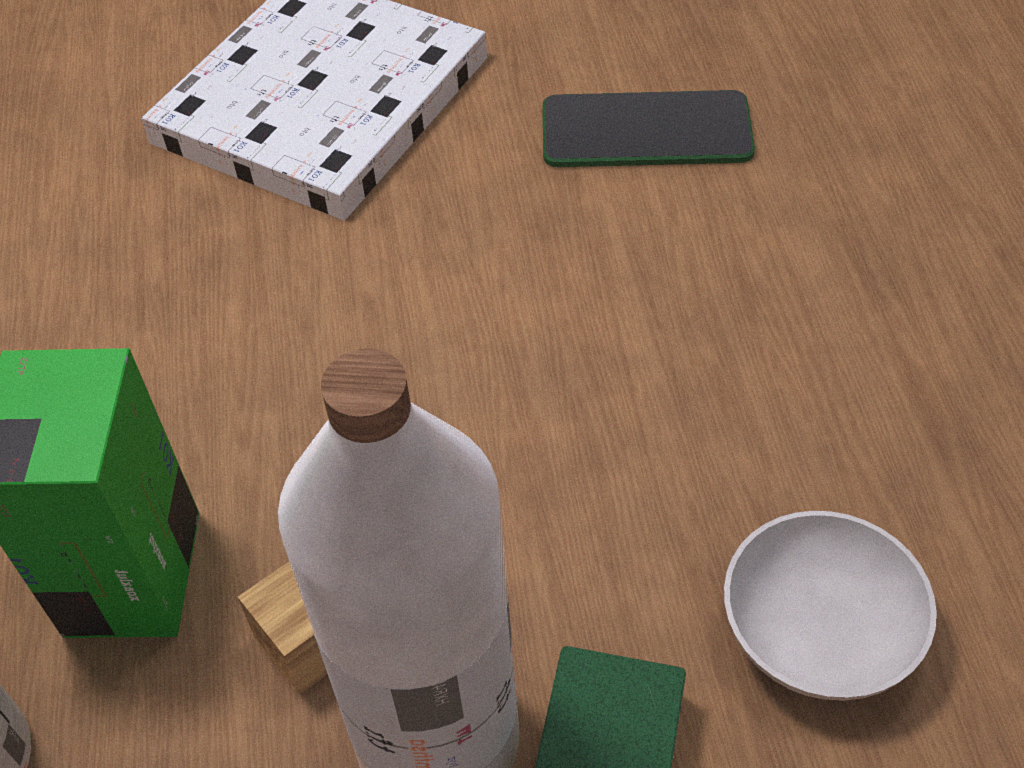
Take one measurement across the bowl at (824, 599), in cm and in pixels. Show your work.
Actual size ≈ 11.0 cm
Edge pixels: (755, 530), (903, 678)
Size in the image = √((903 - 755)² + (678 - 530)²) = 209 px
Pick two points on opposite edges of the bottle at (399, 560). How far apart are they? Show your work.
Actual size ≈ 8.4 cm
Edge pixels: (293, 570), (503, 552)
Size in the image = √((503 - 293)² + (570 - 552)²) = 211 px
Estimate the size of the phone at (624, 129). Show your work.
Actual size ≈ 15.5 cm
Edge pixels: (543, 131), (751, 126)
Size in the image = √((751 - 543)² + (131 - 126)²) = 208 px
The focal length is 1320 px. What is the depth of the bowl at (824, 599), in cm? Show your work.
Depth = focal length · actual size / size in the image = 1320 · 11.0 / 209 = 69.5 cm
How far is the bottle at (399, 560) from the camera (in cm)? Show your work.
Depth = focal length · actual size / size in the image = 1320 · 8.4 / 211 = 52.5 cm
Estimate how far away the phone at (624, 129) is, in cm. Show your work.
Depth = focal length · actual size / size in the image = 1320 · 15.5 / 208 = 98.4 cm
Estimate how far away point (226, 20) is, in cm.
109.5
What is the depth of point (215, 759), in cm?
70.4
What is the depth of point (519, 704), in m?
0.72
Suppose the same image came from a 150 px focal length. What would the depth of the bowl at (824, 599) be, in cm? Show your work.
Depth = focal length · actual size / size in the image = 150 · 11.0 / 209 = 7.9 cm
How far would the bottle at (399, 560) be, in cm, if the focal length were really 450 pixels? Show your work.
Depth = focal length · actual size / size in the image = 450 · 8.4 / 211 = 17.9 cm
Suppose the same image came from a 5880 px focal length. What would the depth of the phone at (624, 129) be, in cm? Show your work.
Depth = focal length · actual size / size in the image = 5880 · 15.5 / 208 = 438.2 cm
